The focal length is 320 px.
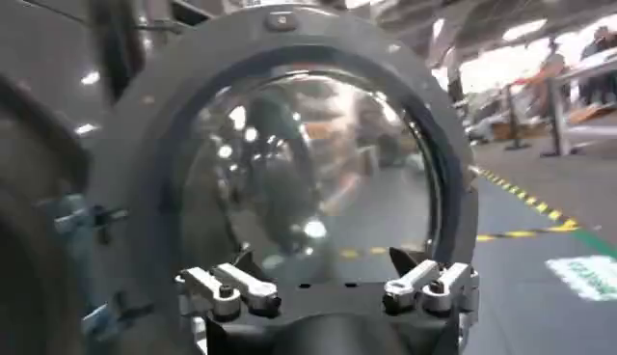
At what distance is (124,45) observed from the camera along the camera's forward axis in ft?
1.592

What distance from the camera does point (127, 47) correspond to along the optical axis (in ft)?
1.598

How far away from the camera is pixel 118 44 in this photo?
482 mm

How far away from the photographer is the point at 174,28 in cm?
54.7
